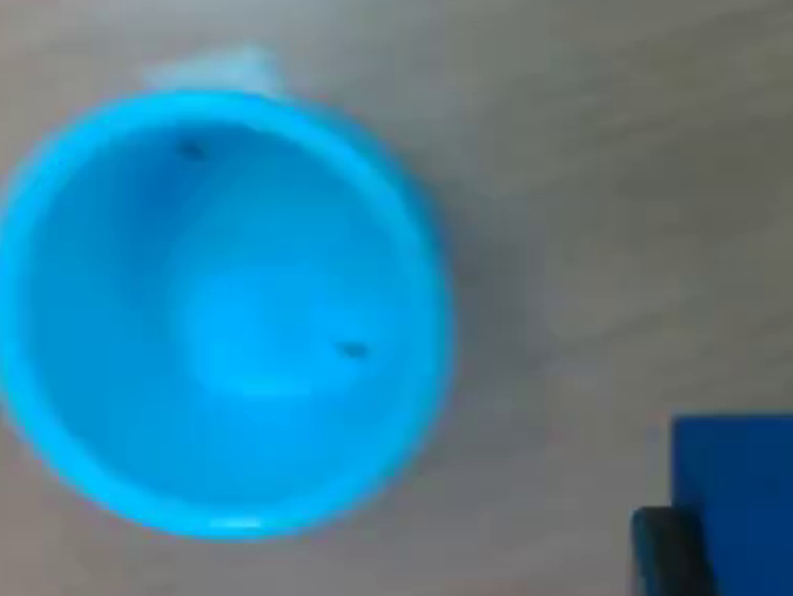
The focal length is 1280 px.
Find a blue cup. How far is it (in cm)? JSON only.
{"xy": [217, 313], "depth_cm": 34.8}
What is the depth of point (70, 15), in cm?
34.3
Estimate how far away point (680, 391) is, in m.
0.359
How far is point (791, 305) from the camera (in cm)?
35.5
